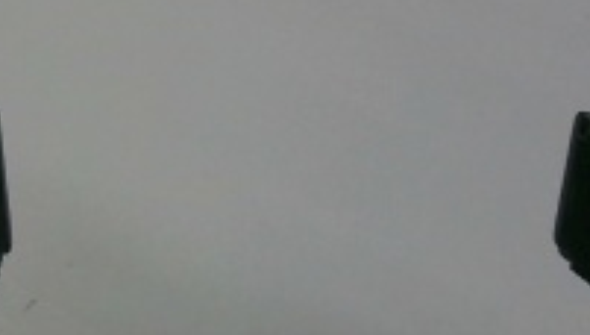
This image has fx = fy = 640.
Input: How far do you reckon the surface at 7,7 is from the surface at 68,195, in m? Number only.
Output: 0.122
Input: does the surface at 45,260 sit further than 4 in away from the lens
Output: Yes.
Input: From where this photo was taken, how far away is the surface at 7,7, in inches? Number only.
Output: 11.7
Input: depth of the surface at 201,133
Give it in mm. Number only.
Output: 264
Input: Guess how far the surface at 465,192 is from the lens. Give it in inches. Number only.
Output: 10.3
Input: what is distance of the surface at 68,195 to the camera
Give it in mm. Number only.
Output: 238
